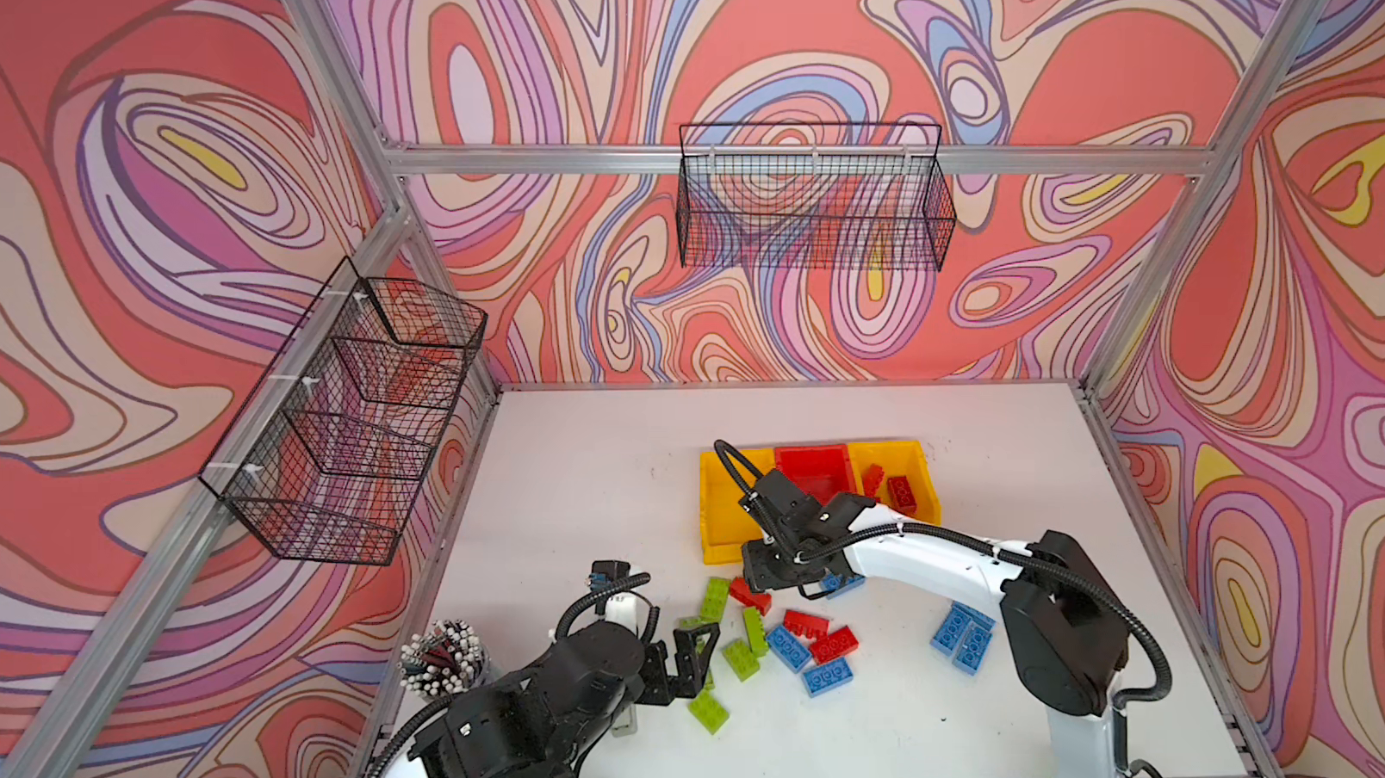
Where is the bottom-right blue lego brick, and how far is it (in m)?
(971, 652), 0.883 m
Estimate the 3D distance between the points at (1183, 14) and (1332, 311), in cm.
43.0
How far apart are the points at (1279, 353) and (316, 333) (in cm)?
121.9
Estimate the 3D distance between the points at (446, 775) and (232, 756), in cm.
37.0
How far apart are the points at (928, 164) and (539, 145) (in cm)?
57.2
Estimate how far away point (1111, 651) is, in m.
0.517
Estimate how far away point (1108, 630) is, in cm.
52.3
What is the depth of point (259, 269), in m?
0.716
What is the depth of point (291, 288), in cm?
75.6
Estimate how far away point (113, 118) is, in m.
0.553
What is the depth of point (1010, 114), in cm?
91.9
